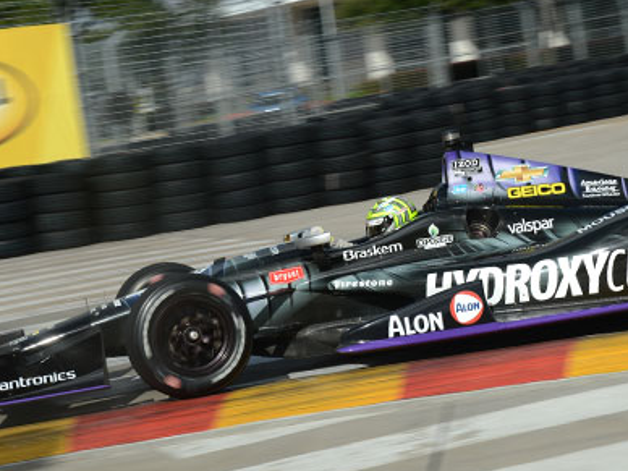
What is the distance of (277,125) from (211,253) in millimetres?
5085

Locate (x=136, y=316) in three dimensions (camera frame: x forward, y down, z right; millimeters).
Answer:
(5877, 413, -902)

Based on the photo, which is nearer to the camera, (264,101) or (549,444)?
(549,444)

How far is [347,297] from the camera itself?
640 cm

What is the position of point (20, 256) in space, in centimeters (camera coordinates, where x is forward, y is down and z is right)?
(1368, 25, -346)

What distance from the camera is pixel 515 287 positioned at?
617 centimetres

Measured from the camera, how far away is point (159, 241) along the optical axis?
44.9 ft

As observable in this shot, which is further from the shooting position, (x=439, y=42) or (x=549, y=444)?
(x=439, y=42)

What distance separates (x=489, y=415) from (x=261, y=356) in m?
1.99

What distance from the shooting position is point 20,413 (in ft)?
21.8

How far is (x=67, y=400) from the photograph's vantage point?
6.86 metres

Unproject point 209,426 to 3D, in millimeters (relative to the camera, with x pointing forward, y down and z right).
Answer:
(5500, 915, -499)

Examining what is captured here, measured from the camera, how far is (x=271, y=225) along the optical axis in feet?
45.5

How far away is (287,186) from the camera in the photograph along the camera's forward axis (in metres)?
14.7

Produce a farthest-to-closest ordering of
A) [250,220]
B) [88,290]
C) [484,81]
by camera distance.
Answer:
[484,81], [250,220], [88,290]

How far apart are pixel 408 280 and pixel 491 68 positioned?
19.9m

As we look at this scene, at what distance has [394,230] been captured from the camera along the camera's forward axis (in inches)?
263

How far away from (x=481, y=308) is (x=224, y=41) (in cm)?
1113

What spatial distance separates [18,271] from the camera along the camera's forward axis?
41.4 feet

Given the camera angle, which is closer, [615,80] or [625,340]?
[625,340]

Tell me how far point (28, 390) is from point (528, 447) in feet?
8.88

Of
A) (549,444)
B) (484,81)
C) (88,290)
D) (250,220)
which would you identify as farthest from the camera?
(484,81)

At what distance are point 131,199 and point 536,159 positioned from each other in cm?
624
